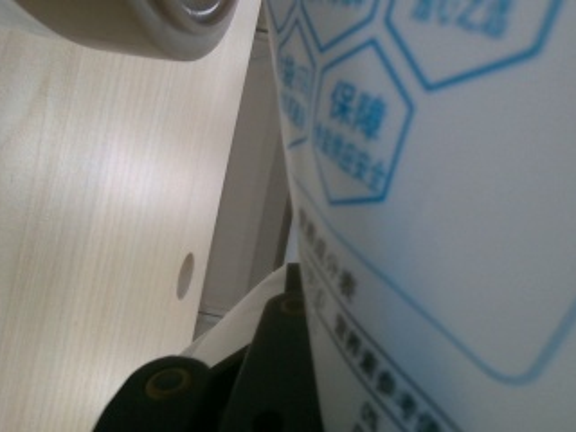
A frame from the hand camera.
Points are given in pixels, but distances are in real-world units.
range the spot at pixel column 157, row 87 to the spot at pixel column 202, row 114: 4.3 inches.
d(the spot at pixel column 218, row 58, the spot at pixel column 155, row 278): 8.4 inches.
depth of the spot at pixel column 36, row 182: 7.0 inches.
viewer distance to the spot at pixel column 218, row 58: 14.8 inches.
